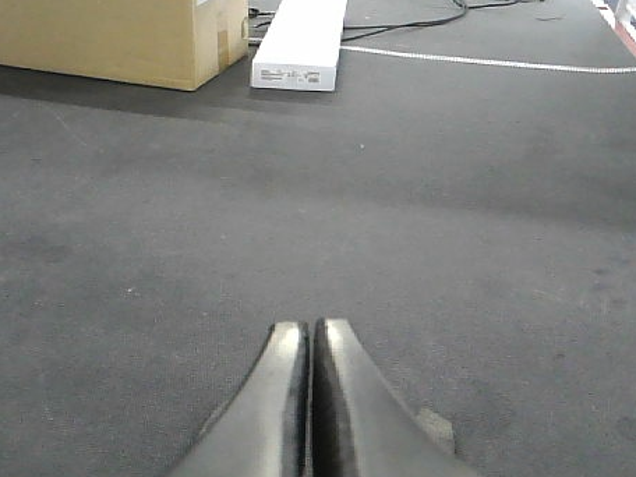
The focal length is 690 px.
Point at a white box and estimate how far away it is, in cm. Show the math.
Location: (299, 53)
Opposite edges: (265, 36), (339, 47)
Size in pixels = √((339 − 265)² + (47 − 36)²) = 75 px
Real size ≈ 13.7 cm
Distance from the camera = focal length × real size ÷ size in pixels = 690 × 13.7 ÷ 75 = 126.0 cm
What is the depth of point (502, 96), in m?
1.130
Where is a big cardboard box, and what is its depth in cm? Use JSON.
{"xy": [152, 13], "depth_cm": 105.7}
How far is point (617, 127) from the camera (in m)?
1.018
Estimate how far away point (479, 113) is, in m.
1.055
